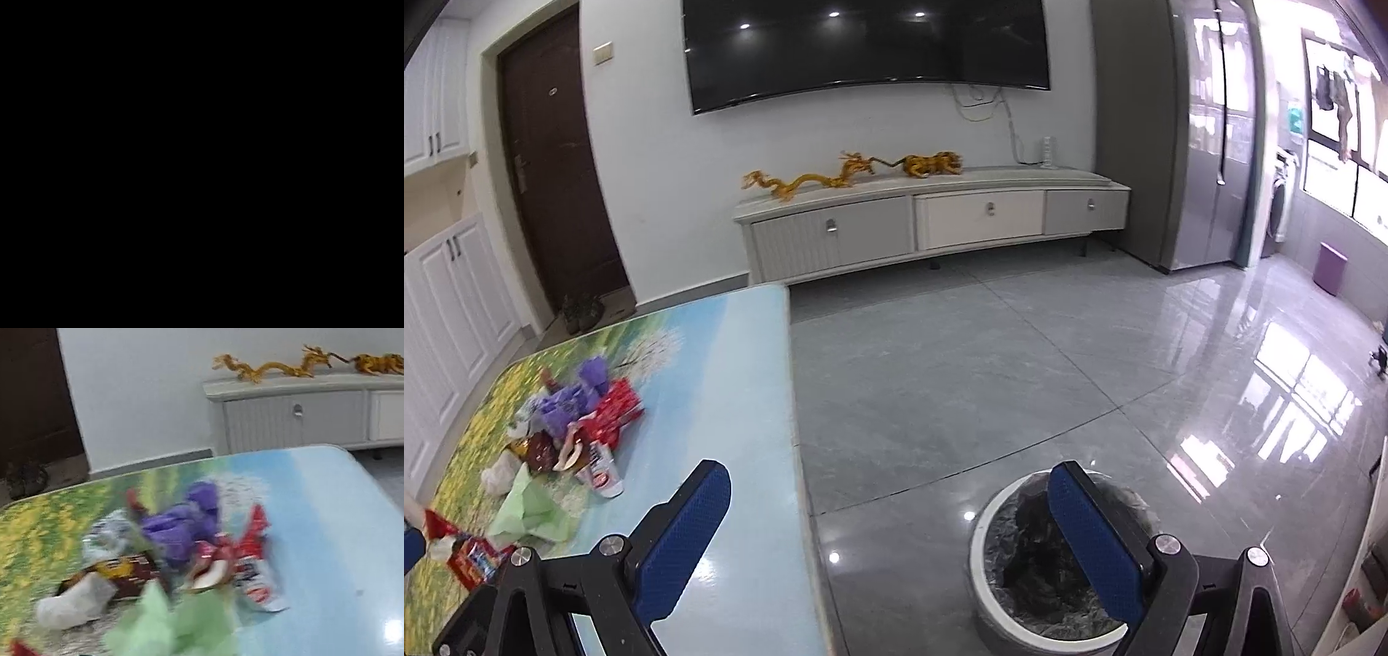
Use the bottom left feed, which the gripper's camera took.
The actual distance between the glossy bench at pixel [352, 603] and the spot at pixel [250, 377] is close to 128 centimetres.
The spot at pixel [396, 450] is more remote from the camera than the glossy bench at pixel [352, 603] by 135 centimetres.
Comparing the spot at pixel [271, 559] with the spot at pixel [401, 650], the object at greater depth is the spot at pixel [271, 559].
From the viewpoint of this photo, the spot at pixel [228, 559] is 30 centimetres away.
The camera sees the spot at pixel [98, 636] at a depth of 27 centimetres.
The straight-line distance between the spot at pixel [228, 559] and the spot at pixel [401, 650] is 16 centimetres.
